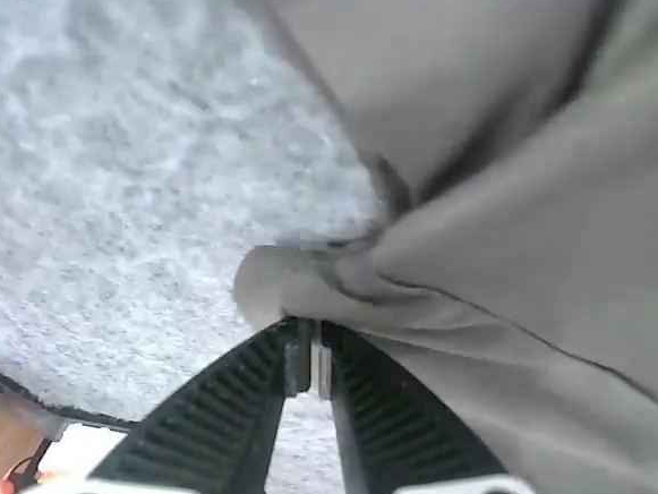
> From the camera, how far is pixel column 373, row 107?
Roughly 9.6 cm.
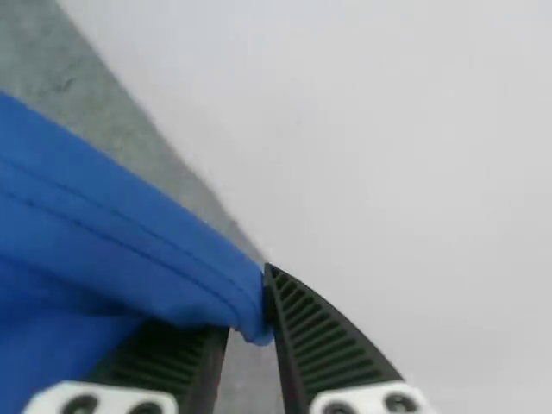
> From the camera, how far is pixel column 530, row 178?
Roughly 32.0 cm.
